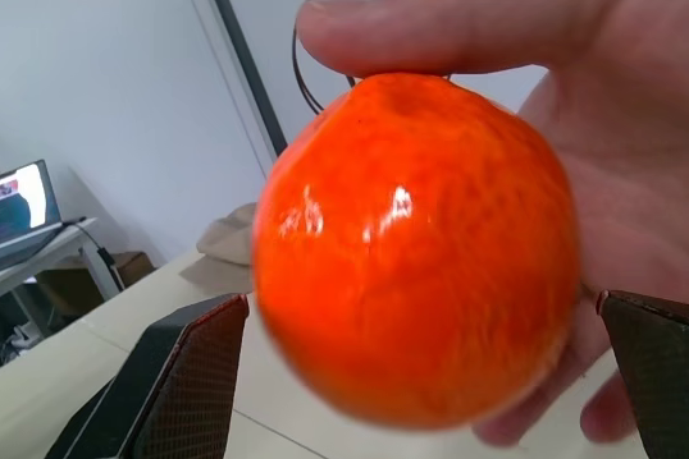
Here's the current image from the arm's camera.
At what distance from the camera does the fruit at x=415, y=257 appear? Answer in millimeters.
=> 80 mm
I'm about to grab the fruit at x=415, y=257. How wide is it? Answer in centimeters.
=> 6 cm
